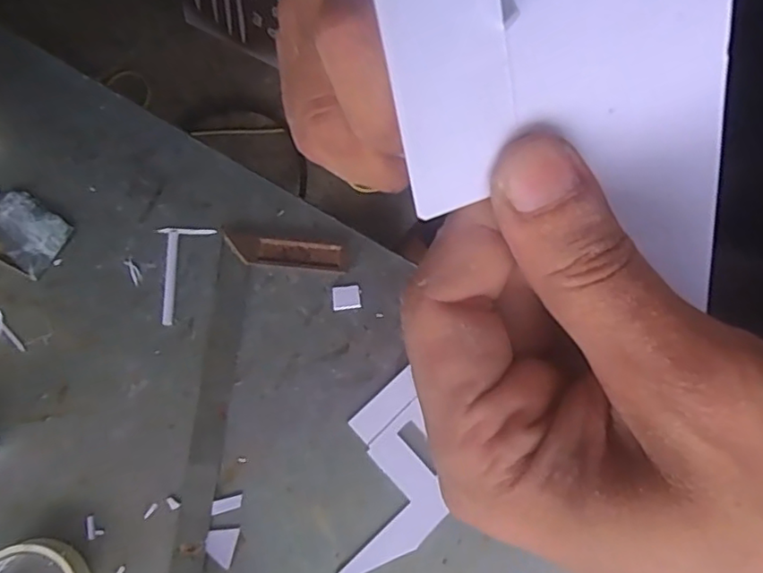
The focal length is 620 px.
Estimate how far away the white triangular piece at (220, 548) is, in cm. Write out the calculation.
Edge pixels: (224, 528), (224, 570)
Physical size ≈ 3.4 cm
Size in pixels = 570 − 528 = 42 px
Depth = focal length × physical size ÷ size in pixels = 620 × 3.4 ÷ 42 = 50.2 cm
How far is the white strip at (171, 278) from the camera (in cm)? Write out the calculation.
Edge pixels: (173, 231), (167, 326)
Physical size ≈ 8.4 cm
Size in pixels = √((173 − 167)² + (326 − 231)²) = 95 px
Depth = focal length × physical size ÷ size in pixels = 620 × 8.4 ÷ 95 = 54.8 cm
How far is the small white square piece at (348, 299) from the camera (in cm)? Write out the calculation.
Edge pixels: (332, 298), (360, 298)
Physical size ≈ 2.5 cm
Size in pixels = 360 − 332 = 28 px
Depth = focal length × physical size ÷ size in pixels = 620 × 2.5 ÷ 28 = 55.4 cm
